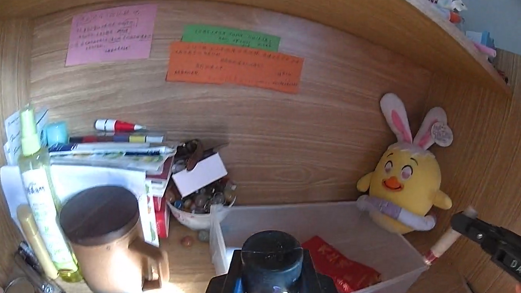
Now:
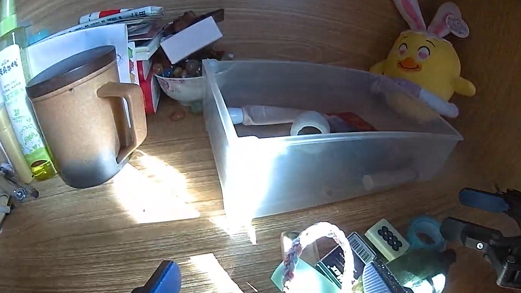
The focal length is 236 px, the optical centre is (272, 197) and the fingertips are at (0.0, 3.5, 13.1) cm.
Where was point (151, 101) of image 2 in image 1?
[164, 227]
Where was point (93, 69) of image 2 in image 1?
[125, 231]
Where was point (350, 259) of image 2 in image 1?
out of view
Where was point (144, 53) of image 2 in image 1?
[159, 189]
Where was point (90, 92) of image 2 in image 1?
[123, 247]
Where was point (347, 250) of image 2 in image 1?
out of view
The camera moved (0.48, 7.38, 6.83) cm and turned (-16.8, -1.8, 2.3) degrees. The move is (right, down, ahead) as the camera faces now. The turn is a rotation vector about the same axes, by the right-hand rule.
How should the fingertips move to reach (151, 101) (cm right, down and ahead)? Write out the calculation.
In image 1: (164, 227)
Lens distortion: too large to triangulate
Depth ≈ 23.5 cm
Right of the camera ≈ -14.4 cm
Down from the camera ≈ -11.4 cm
Offset = (right, down, depth) − fingertips = (-14.4, -11.4, 23.5) − (0.0, 3.5, 13.1) = (-14.4, -14.9, 10.4) cm
Between the fingers? no
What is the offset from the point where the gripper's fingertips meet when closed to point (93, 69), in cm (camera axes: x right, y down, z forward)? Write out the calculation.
In image 1: (125, 231)
Lens distortion: too large to triangulate
Depth ≈ 11.3 cm
Right of the camera ≈ -12.8 cm
Down from the camera ≈ -9.2 cm
Offset = (right, down, depth) − fingertips = (-12.8, -9.2, 11.3) − (0.0, 3.5, 13.1) = (-12.8, -12.7, -1.8) cm
Between the fingers? no
